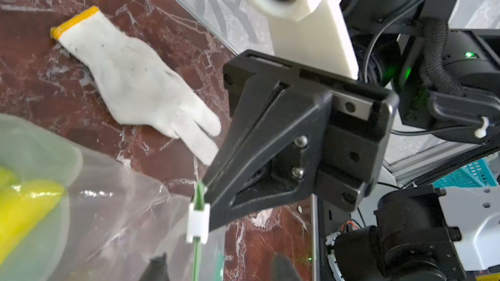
Operator: To centre the white glove in the next shot, should the wrist yaw right or left?
Robot: left
Operator: If the gripper's shell got scuffed by the white glove, which side, left or right in the camera's view, would the scuff most likely be on?
Robot: left
